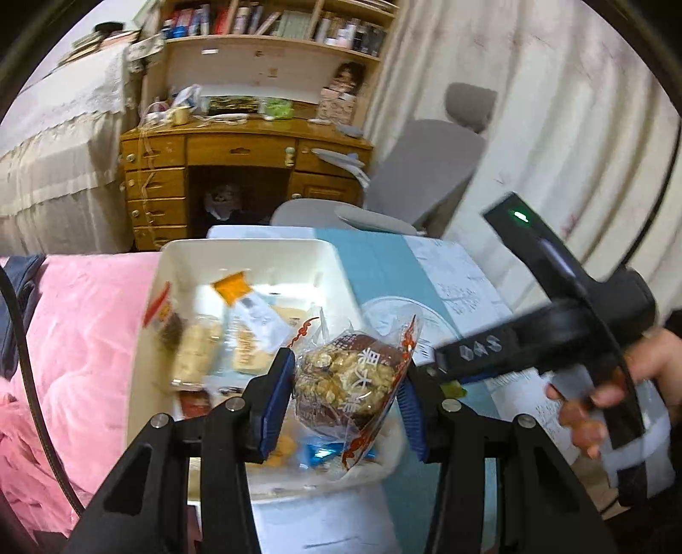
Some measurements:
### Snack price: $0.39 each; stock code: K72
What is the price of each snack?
Each snack costs $0.39.

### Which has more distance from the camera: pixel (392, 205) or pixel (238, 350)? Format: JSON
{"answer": "pixel (392, 205)"}

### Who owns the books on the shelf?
I can't tell from the photo who owns the books.

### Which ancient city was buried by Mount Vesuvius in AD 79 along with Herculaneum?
Pompeii was buried by the eruption of Mount Vesuvius in AD 79.

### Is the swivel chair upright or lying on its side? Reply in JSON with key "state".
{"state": "upright"}

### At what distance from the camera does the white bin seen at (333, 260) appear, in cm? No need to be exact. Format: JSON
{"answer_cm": 37}

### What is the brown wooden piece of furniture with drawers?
It is a desk with shelves above it.

